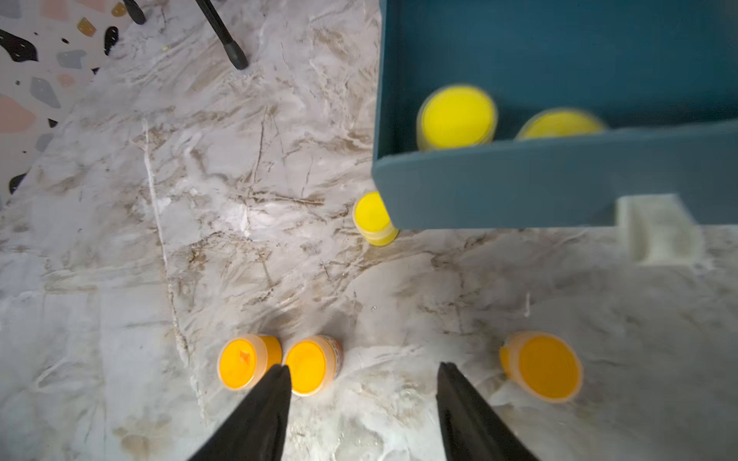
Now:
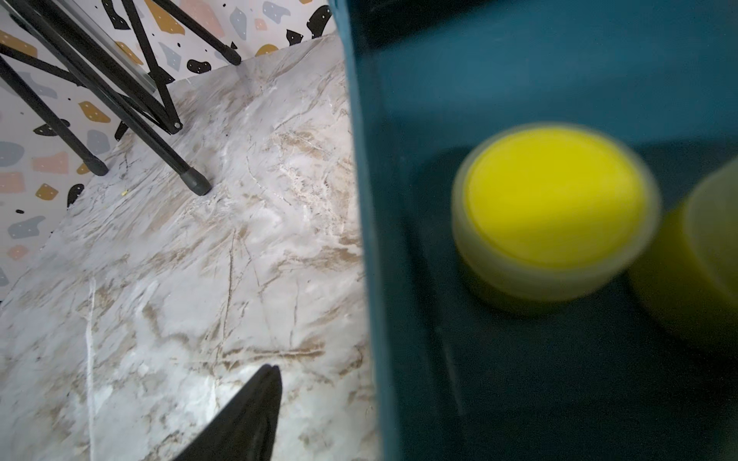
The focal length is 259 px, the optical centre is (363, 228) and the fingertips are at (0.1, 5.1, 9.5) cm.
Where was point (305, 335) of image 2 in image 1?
[312, 192]
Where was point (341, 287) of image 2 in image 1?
[343, 166]
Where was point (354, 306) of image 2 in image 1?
[349, 180]
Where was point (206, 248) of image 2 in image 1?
[242, 116]
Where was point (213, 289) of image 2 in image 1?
[247, 148]
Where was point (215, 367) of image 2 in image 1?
[247, 199]
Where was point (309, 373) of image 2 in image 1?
[312, 214]
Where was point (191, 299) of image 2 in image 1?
[229, 151]
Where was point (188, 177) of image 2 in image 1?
[230, 49]
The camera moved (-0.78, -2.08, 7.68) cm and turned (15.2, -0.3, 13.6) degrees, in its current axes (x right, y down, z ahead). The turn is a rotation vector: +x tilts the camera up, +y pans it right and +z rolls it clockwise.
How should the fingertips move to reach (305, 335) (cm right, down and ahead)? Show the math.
Match in image 1: (312, 192)
Lens distortion: small, but non-square pixels can throw off triangulation
Depth by eye ≈ 17.0 cm
Right of the camera ≈ -3.8 cm
Down from the camera ≈ 6.5 cm
From the fingertips = (right, down, depth) - fingertips = (-3.8, 6.5, 17.0) - (0.1, 5.1, 9.5) = (-3.9, 1.4, 7.5) cm
Between the fingers? no
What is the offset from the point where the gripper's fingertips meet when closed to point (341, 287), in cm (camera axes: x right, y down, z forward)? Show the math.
Match in image 1: (343, 166)
Lens distortion: small, but non-square pixels can throw off triangulation
Depth by eye ≈ 17.8 cm
Right of the camera ≈ -1.5 cm
Down from the camera ≈ 3.8 cm
From the fingertips = (right, down, depth) - fingertips = (-1.5, 3.8, 17.8) - (0.1, 5.1, 9.5) = (-1.6, -1.3, 8.3) cm
Between the fingers? no
